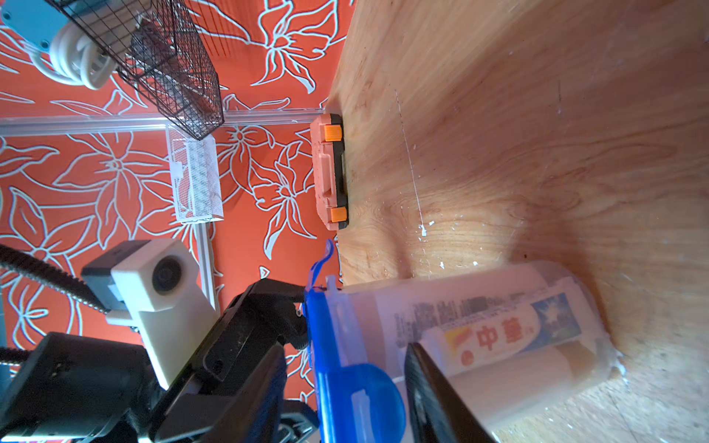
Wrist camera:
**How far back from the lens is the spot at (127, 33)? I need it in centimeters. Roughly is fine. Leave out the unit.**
27

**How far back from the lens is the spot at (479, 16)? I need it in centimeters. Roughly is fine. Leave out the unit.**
18

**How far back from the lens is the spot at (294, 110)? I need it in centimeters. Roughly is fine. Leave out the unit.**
83

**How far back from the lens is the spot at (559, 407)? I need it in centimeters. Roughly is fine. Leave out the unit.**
15

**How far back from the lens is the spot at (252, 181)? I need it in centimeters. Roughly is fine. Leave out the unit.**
82

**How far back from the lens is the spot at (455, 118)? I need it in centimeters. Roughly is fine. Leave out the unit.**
22

